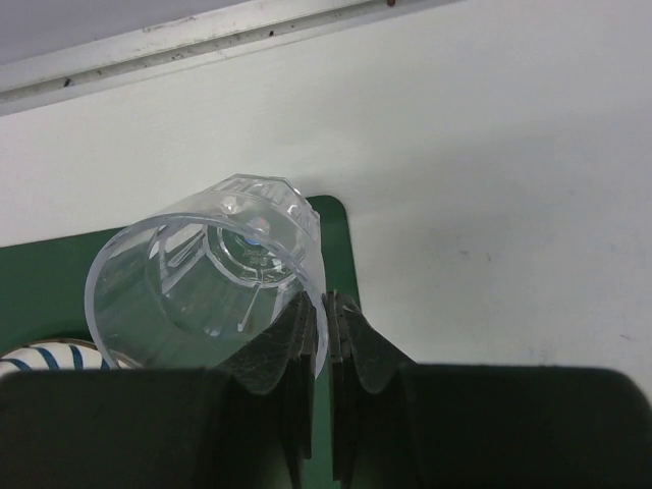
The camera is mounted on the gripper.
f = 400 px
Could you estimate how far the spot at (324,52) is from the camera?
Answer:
About 11.0 in
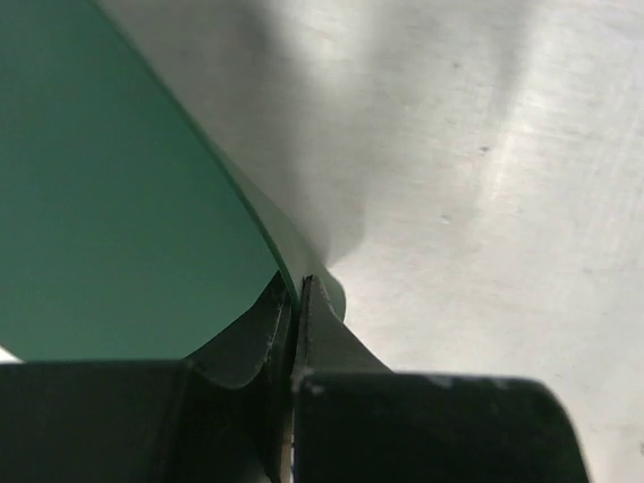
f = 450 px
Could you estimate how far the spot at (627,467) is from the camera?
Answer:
About 10.8 in
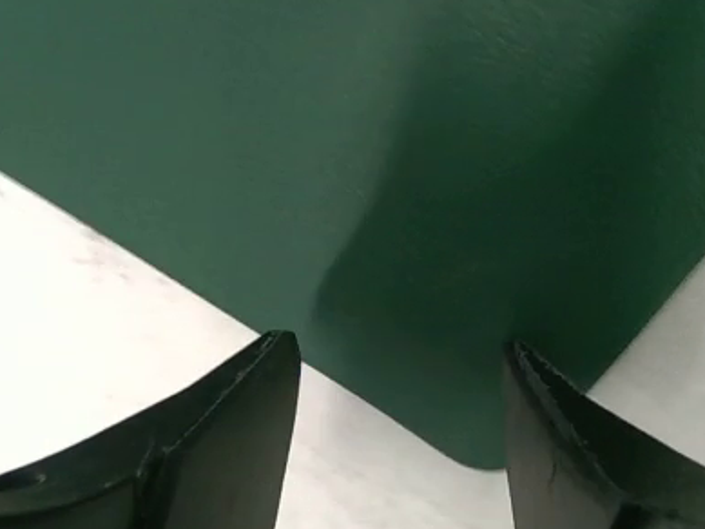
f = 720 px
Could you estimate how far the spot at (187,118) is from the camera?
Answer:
About 6.1 in
